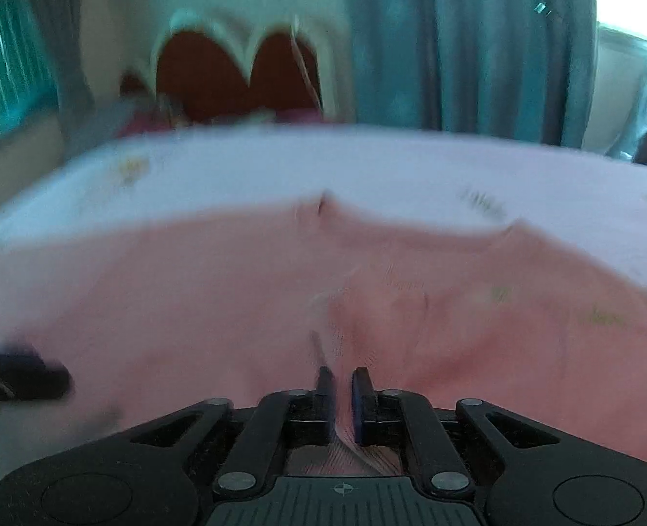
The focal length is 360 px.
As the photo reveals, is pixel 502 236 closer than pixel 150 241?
Yes

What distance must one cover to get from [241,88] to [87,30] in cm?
120.0

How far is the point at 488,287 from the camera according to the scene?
0.198 metres

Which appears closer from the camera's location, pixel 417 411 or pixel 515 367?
pixel 417 411

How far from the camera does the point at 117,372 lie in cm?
16.3

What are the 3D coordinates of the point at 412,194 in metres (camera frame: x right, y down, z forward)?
(0.075, -0.059, 0.299)

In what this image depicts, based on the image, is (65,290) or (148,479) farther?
(65,290)

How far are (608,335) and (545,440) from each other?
5.61 inches

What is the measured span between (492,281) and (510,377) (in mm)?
68

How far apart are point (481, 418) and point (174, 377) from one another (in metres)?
0.140

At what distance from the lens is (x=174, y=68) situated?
1.543m

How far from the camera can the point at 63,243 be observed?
0.325 m

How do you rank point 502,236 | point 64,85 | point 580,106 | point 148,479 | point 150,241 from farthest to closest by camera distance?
point 64,85 → point 580,106 → point 150,241 → point 502,236 → point 148,479

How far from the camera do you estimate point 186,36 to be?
141.0 cm

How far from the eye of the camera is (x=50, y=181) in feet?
1.782

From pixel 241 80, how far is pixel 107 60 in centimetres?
106.5

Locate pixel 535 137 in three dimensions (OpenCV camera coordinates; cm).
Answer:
(68.5, -42.3, 98.8)

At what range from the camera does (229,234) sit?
0.926 ft

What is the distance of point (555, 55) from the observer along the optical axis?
80.1 cm

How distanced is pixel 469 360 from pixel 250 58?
1.561 m

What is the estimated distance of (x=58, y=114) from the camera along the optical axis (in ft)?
4.912

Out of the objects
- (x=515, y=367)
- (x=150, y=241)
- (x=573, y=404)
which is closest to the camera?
(x=573, y=404)

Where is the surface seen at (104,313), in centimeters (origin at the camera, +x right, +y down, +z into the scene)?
(-15.9, 3.3, 22.5)
